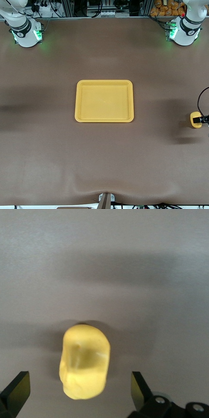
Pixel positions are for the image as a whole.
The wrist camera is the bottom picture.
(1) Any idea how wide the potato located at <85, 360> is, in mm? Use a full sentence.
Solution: To fit around the potato located at <85, 360>, the fingers should spread 50 mm.
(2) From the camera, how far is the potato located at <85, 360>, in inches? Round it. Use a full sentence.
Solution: Along the camera's viewing axis, the potato located at <85, 360> is 7 in out.
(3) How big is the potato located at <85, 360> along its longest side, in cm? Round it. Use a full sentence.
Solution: The longest measurement of the potato located at <85, 360> is around 8 cm.
